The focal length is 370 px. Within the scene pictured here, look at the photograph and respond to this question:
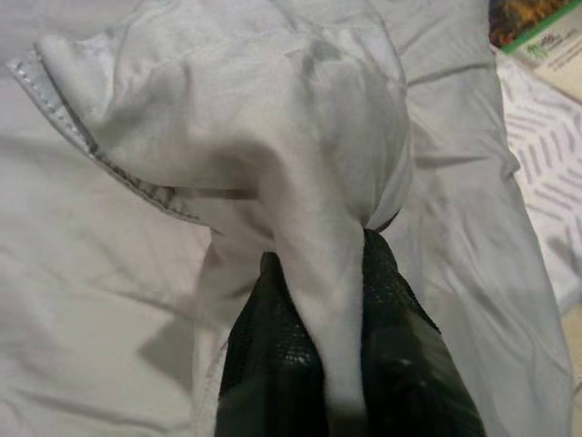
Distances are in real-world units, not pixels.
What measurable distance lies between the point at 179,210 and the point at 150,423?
15.6cm

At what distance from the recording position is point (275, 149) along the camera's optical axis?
0.211ft

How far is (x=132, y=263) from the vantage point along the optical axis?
0.23 meters

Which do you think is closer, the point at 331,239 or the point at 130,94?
the point at 331,239

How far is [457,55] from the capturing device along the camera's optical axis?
0.30 m

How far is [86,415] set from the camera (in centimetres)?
19.5

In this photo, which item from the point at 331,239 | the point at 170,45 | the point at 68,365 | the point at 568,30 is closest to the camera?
the point at 331,239

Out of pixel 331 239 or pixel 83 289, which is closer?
pixel 331 239

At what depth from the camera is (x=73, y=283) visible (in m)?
0.22

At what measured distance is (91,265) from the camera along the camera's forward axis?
22.8 centimetres

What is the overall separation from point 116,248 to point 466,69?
293 millimetres

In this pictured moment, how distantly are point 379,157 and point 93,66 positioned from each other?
77 millimetres

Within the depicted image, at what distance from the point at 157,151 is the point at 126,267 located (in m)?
0.17

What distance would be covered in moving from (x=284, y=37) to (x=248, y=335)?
0.07 m

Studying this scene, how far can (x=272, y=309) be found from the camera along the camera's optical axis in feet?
0.20

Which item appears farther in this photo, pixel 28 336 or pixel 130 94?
pixel 28 336

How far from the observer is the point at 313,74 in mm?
73

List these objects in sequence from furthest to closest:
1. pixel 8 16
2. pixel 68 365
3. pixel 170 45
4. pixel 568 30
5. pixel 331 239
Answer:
pixel 568 30 > pixel 8 16 > pixel 68 365 > pixel 170 45 > pixel 331 239

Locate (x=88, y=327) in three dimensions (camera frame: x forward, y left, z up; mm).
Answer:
(213, 121, -64)

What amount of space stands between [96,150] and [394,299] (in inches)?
3.21

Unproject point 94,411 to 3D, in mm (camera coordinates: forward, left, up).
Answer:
(197, 109, -105)

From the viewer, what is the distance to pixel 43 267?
0.738 ft

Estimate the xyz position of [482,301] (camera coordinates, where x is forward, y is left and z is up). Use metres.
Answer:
(0.207, -0.106, -0.048)
